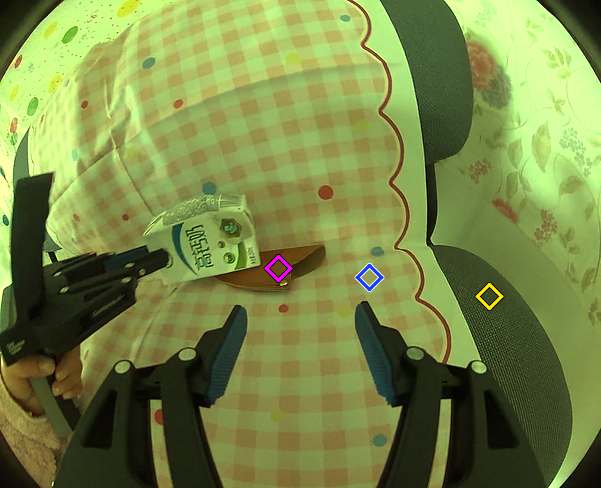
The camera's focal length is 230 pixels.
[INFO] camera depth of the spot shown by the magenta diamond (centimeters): 22.9
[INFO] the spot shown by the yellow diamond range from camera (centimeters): 16.2
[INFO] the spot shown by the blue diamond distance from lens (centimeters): 21.9
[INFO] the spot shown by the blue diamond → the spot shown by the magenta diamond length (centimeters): 9.0
